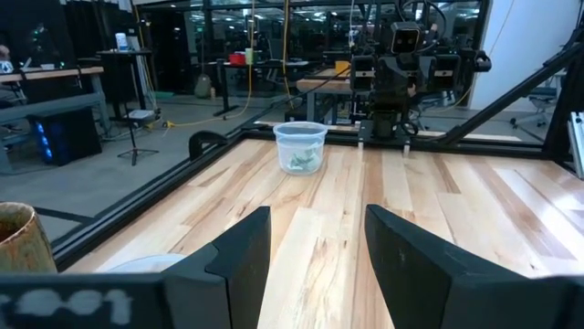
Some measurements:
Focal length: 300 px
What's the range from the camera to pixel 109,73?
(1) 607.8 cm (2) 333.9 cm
(2) 333.9 cm
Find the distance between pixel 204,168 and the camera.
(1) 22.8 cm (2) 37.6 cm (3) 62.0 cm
(3) 62.0 cm
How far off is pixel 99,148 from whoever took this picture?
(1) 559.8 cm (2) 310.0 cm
(2) 310.0 cm
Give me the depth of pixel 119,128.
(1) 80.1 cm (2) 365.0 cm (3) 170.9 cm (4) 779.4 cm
(2) 365.0 cm
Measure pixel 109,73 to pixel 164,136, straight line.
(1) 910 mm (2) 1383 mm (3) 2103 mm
(1) 910 mm
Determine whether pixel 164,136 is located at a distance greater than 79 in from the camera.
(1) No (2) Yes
(2) Yes
